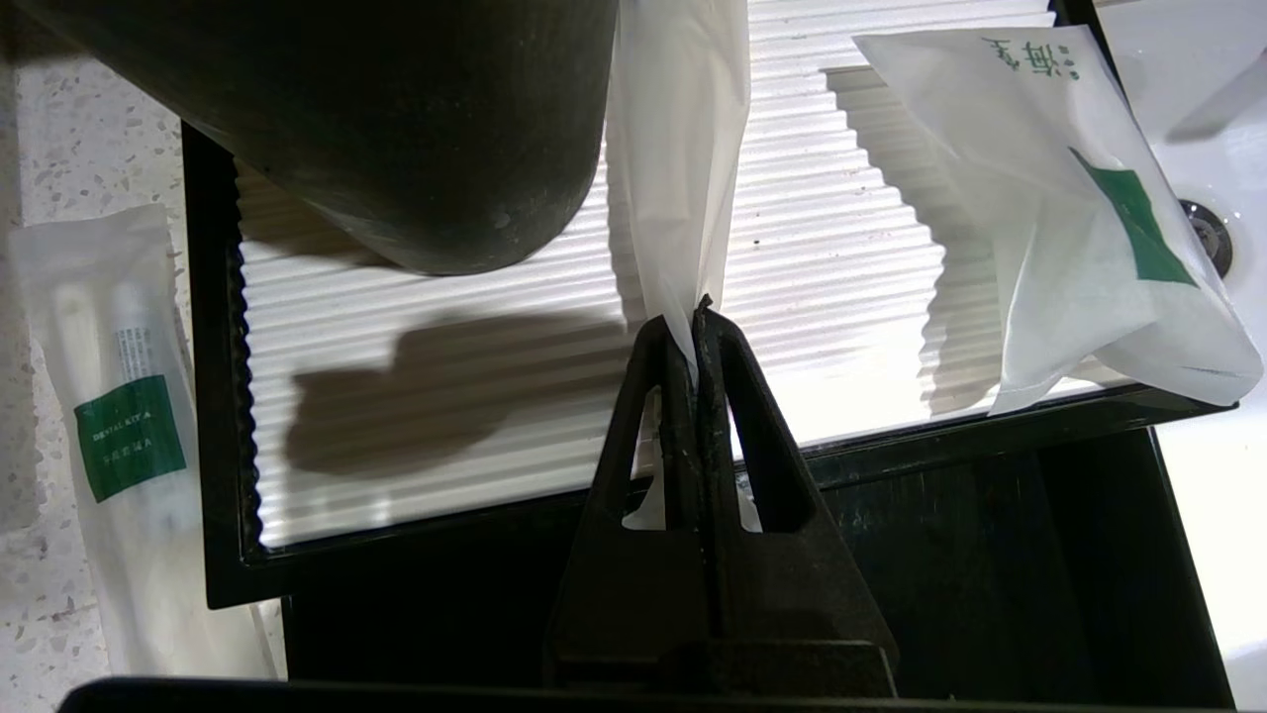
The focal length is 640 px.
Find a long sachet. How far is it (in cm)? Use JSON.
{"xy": [678, 150], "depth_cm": 12.7}
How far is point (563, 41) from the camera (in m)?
0.075
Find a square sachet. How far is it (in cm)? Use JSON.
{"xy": [1069, 217], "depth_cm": 11.2}
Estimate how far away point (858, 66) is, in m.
0.146
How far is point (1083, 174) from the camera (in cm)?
11.3
